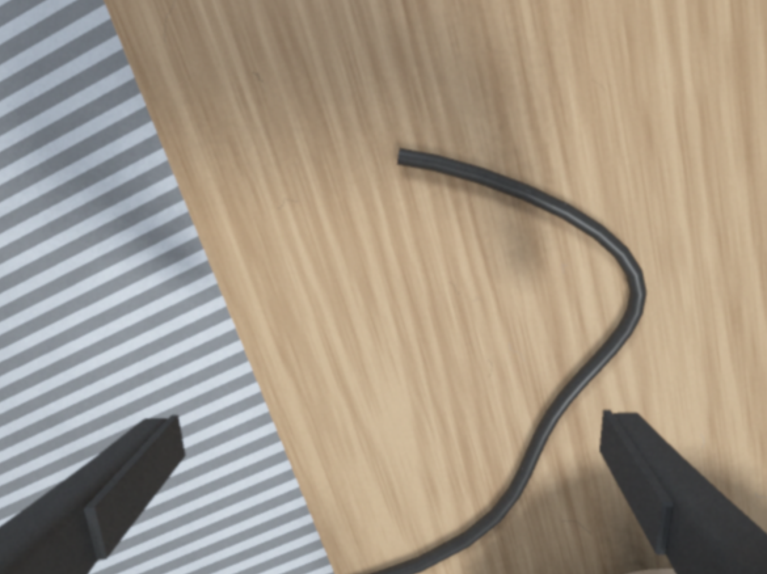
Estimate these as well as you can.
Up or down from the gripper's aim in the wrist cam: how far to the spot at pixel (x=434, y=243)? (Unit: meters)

up 0.033 m

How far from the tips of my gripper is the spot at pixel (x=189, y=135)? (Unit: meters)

0.112 m

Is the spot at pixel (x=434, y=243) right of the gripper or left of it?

right

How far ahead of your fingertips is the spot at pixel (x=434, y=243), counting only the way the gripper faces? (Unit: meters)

0.057 m

